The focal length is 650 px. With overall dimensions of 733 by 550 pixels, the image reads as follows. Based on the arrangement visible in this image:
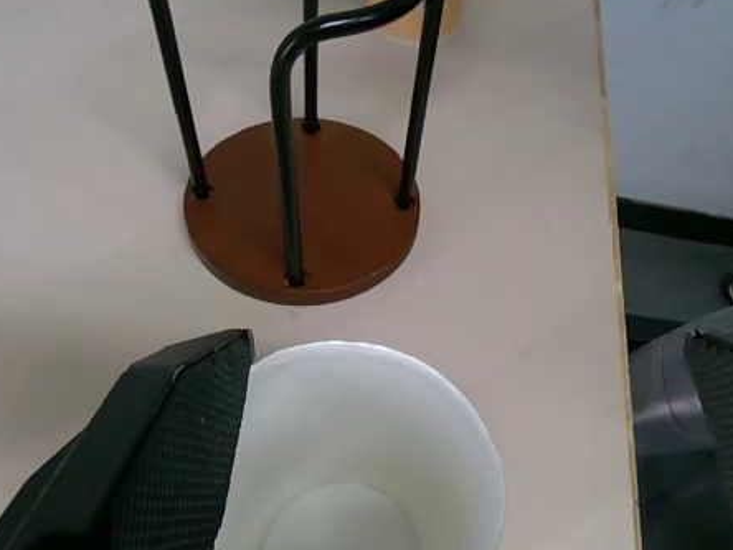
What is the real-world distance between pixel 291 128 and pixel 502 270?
0.424 feet

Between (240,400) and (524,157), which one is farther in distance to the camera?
(524,157)

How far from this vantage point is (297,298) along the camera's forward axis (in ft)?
0.884

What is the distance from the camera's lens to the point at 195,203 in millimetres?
292

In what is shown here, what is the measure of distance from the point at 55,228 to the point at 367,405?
186 millimetres

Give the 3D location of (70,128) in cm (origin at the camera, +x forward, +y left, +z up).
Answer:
(32.3, 14.3, 7.1)

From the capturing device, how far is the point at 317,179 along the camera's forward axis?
30.2cm

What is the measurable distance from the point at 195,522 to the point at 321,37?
138 mm

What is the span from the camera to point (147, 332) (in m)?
0.265

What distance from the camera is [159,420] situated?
0.070m

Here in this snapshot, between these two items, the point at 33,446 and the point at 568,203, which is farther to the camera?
the point at 568,203

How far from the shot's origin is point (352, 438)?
193 millimetres

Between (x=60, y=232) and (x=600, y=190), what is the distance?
0.252m

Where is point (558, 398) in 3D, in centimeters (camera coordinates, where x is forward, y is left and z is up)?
(25.7, -7.8, -5.0)

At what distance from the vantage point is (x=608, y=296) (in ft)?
0.935

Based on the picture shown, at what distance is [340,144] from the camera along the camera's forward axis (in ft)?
1.034

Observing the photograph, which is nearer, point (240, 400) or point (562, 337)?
point (240, 400)

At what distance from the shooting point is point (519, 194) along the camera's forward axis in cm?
31.4

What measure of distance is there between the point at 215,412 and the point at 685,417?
43.1 cm

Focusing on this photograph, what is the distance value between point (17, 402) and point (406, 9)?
0.200 metres

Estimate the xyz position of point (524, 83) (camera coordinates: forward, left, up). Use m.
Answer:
(0.359, -0.087, 0.106)

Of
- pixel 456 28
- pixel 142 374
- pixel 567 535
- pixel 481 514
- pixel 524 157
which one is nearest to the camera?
pixel 142 374

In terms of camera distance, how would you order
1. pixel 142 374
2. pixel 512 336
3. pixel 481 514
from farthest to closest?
pixel 512 336, pixel 481 514, pixel 142 374
